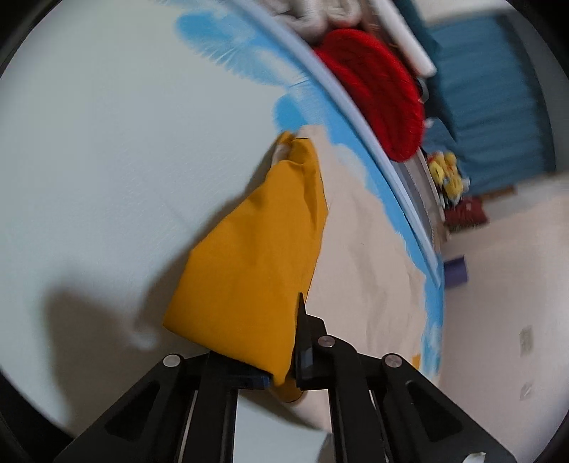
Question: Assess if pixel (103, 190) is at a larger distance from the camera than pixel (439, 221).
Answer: no

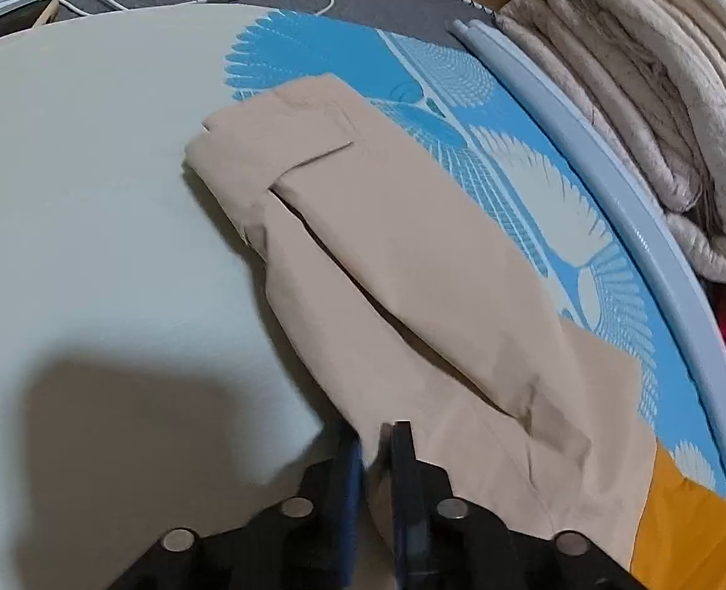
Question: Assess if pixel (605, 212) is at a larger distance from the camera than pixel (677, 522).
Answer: yes

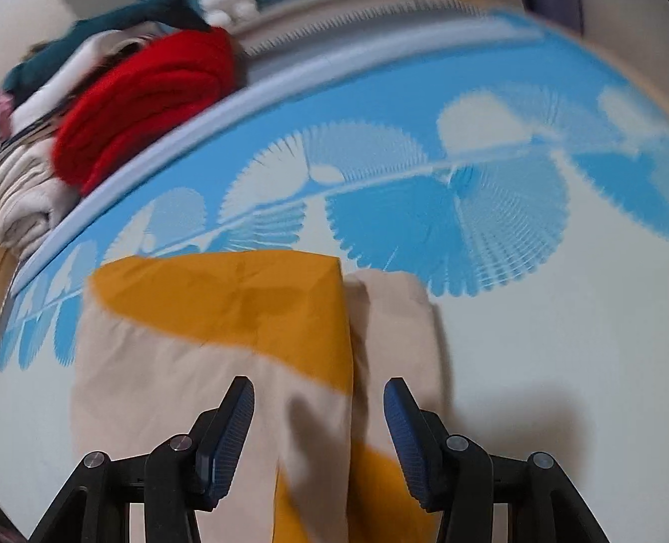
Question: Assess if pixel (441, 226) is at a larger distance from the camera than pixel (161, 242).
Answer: no

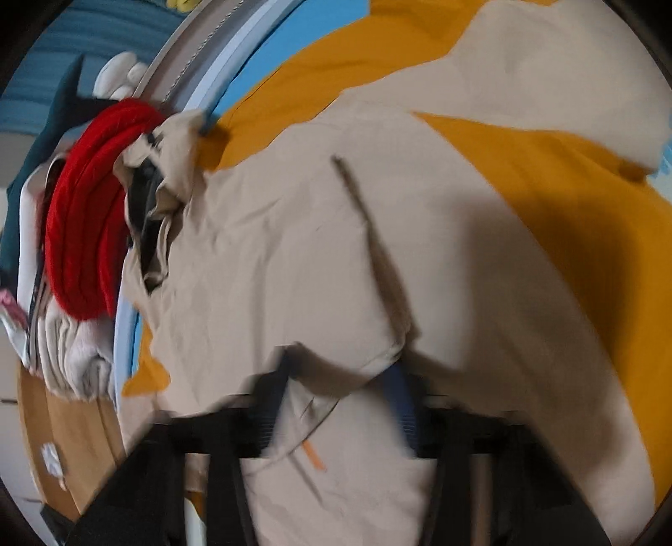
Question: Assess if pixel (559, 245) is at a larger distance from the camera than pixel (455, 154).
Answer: no

